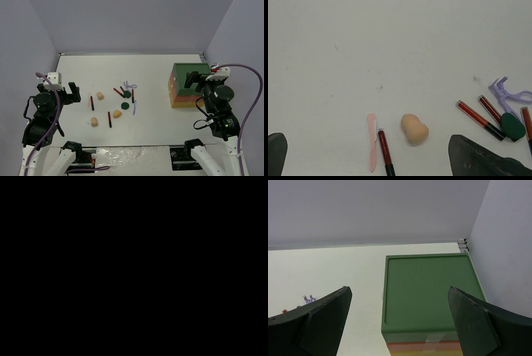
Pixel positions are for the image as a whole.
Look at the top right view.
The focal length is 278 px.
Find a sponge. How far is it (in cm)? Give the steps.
Pixel: (414, 129)
Edges: (401, 118), (424, 141)
Apparent size = √((424 − 401)² + (141 − 118)²) = 33 px
Real size ≈ 5.4 cm
Depth = focal length × real size ÷ apparent size = 278 × 5.4 ÷ 33 = 45.5 cm
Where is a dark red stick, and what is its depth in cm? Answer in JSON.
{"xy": [387, 158], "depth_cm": 46.0}
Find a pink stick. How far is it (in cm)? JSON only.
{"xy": [372, 141], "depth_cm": 48.2}
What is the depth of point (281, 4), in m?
0.62
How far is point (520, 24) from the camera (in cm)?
61.7
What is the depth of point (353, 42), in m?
0.58
